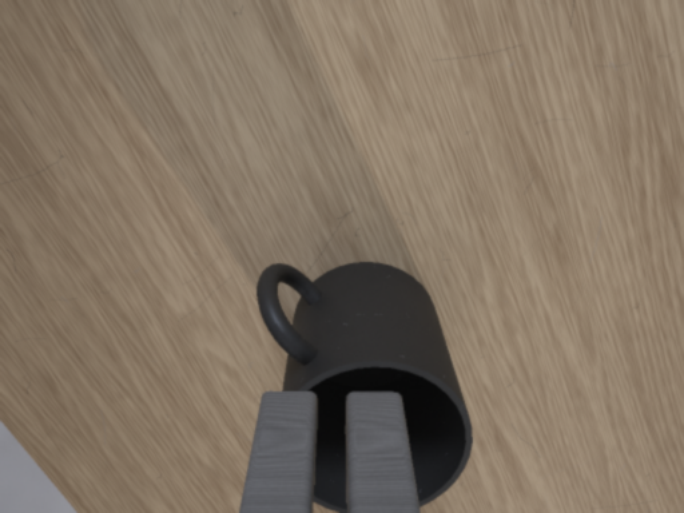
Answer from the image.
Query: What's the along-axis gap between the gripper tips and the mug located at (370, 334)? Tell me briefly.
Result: Around 11.2 centimeters to go.
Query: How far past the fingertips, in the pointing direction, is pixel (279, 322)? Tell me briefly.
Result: Pixel (279, 322): 10.9 centimeters.
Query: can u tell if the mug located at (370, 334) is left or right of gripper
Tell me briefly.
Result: It's right for the mug located at (370, 334).
